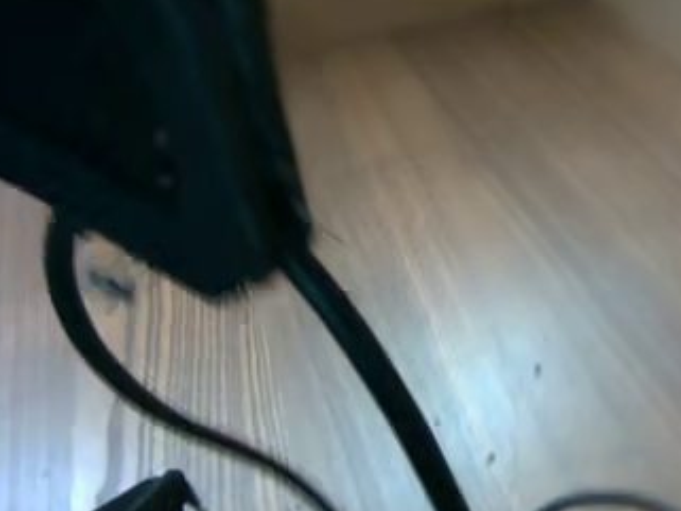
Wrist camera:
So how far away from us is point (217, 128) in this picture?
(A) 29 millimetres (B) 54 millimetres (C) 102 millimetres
C
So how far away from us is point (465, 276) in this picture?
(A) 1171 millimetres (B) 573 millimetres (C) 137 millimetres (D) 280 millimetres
B
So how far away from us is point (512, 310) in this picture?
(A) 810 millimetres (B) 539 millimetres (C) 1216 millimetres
B
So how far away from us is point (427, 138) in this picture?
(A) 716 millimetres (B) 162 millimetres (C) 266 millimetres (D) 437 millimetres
A
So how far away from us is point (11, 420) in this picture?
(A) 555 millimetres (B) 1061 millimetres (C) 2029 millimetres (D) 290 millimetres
A
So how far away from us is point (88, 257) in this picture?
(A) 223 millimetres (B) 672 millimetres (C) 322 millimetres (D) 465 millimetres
B
